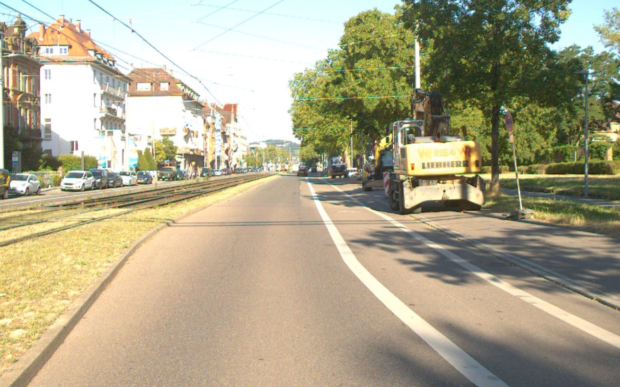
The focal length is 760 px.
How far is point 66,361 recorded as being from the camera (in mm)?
6270

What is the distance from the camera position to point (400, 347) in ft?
22.2

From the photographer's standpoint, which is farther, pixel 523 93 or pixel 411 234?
pixel 523 93

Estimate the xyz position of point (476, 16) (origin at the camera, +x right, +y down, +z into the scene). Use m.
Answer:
(6.57, -6.68, 30.09)

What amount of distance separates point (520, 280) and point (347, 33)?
51798 millimetres

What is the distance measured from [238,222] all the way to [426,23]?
14009mm

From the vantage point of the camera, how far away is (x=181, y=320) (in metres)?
7.98

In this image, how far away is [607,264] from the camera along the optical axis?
481 inches

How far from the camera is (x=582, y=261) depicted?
1299 centimetres

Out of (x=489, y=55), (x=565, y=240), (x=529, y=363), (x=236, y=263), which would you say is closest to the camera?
(x=529, y=363)

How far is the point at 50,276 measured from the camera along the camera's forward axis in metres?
9.97

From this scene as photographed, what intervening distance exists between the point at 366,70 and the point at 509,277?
46.9 m

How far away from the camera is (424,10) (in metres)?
32.4

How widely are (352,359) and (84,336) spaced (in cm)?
254

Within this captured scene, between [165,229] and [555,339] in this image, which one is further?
[165,229]

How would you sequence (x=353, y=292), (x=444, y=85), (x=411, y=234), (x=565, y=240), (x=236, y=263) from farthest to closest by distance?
(x=444, y=85) > (x=411, y=234) > (x=565, y=240) > (x=236, y=263) > (x=353, y=292)

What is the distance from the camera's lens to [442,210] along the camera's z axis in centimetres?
2766

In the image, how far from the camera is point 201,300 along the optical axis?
932cm

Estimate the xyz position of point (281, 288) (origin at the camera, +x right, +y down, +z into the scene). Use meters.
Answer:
(-0.38, 1.20, 10.27)

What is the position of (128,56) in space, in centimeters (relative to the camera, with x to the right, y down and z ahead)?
(-734, -530, 3070)

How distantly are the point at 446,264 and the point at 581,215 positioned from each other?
8.02 m

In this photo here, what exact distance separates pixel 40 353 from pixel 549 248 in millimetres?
11319

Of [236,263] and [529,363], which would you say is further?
[236,263]
